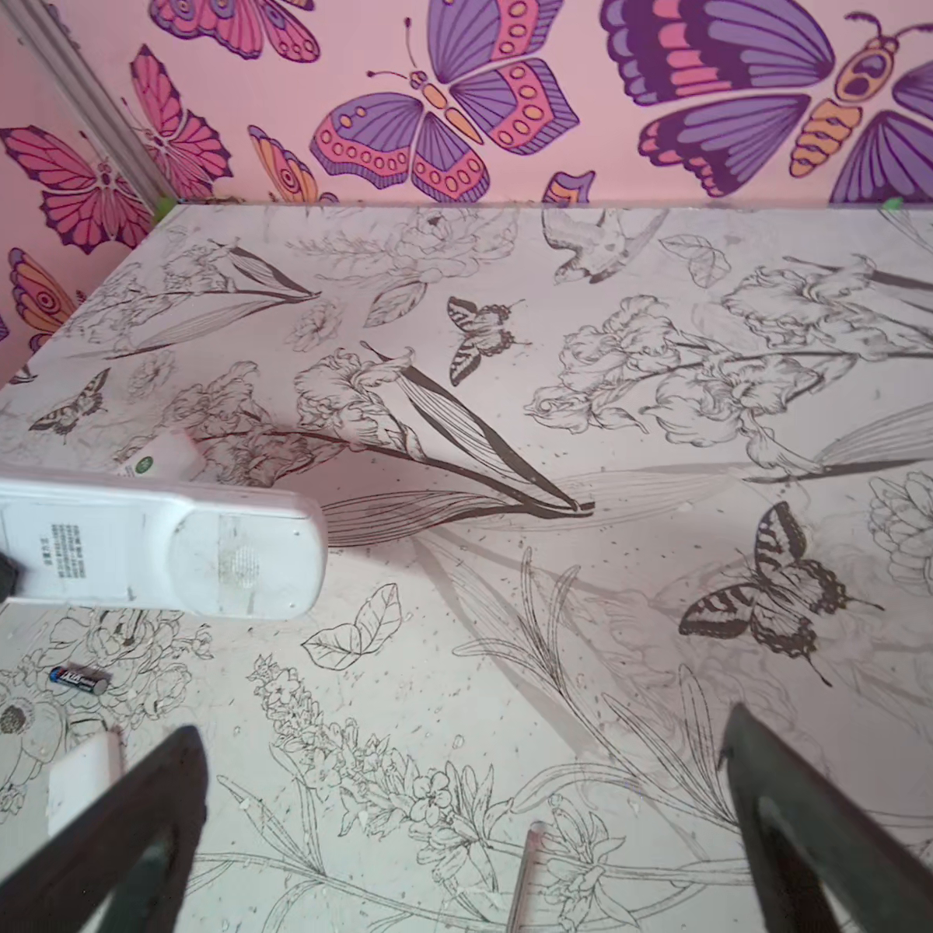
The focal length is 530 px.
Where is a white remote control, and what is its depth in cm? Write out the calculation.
Position in the image: (134, 548)
Endpoints: (114, 607), (124, 478)
Span in pixels = sqrt((124 - 114)**2 + (607 - 478)**2) = 129 px
Physical span ~ 5.4 cm
Depth = focal length * physical span / span in pixels = 530 * 5.4 / 129 = 22.2 cm
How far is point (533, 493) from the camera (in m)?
0.34
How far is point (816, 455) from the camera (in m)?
0.30
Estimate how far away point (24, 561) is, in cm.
20.8
